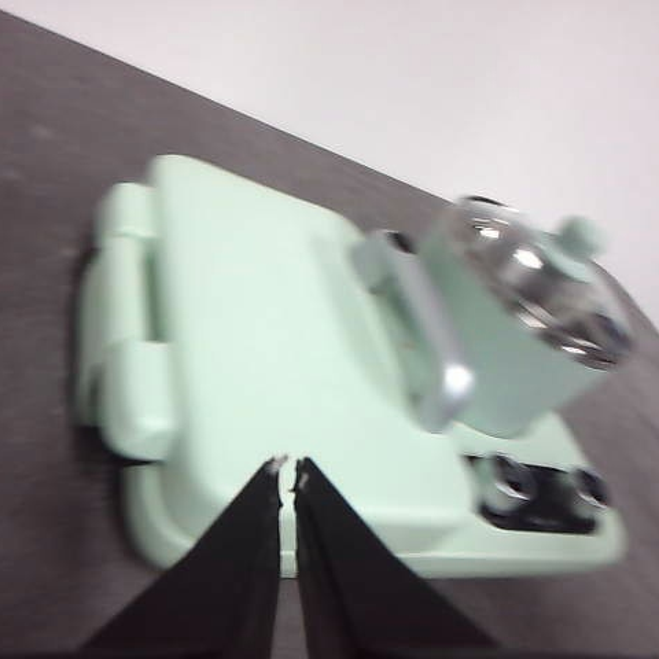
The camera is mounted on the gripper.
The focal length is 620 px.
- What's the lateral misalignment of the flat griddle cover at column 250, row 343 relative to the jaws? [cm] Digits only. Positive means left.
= +1.9
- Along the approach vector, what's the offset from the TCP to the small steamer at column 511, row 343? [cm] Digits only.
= 25.0
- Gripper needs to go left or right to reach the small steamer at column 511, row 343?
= right
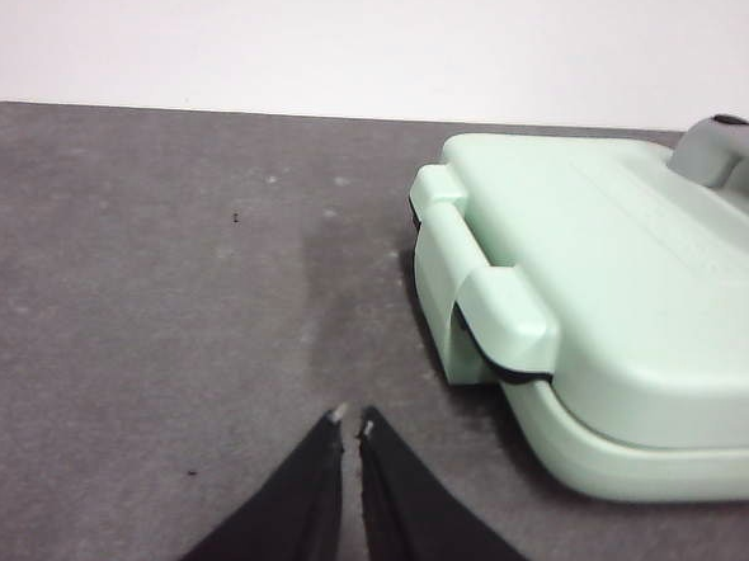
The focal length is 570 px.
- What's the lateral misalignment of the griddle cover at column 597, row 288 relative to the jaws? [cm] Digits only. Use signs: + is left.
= -9.8
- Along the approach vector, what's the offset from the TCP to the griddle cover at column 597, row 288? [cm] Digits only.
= 11.5
